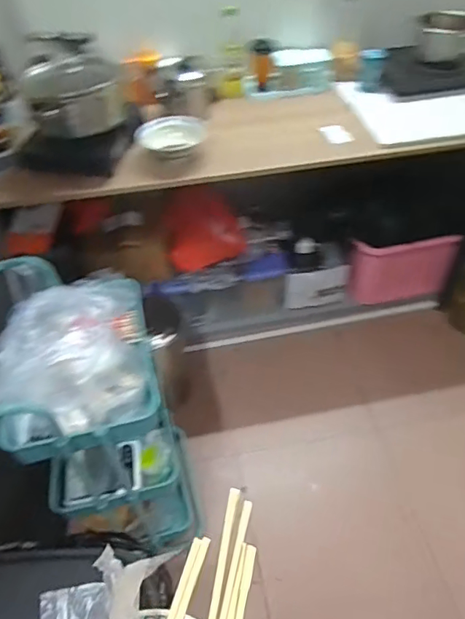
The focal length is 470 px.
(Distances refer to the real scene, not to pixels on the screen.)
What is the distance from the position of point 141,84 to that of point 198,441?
3.916 feet

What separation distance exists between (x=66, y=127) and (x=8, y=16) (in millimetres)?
443

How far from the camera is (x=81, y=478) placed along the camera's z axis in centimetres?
111.0

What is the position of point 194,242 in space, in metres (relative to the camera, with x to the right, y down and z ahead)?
(-0.141, -0.248, 1.750)

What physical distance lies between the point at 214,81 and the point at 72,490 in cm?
127.8

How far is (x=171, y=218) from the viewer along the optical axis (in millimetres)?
1742

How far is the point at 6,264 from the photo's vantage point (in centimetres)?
103.5

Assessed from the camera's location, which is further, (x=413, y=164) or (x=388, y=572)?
(x=413, y=164)

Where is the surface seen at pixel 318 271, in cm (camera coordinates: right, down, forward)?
(34.4, -15.2, 189.0)

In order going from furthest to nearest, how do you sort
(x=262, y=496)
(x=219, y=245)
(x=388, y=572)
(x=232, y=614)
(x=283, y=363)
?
(x=283, y=363) → (x=219, y=245) → (x=262, y=496) → (x=388, y=572) → (x=232, y=614)

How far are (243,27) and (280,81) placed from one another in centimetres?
23.7

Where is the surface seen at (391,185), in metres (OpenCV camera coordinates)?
(0.592, -0.464, 1.773)

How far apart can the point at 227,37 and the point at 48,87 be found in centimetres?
72.3

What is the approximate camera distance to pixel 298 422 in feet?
5.77

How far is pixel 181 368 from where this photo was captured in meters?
1.61

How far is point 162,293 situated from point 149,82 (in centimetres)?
69.8

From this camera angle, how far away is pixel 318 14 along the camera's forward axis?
1612 mm

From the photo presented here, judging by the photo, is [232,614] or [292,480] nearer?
[232,614]

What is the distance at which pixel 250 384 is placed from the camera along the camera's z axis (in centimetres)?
196.6

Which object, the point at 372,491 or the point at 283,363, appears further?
the point at 283,363

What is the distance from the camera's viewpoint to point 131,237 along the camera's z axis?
176.9cm

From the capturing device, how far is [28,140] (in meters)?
1.28

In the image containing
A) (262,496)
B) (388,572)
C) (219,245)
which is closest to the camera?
(388,572)
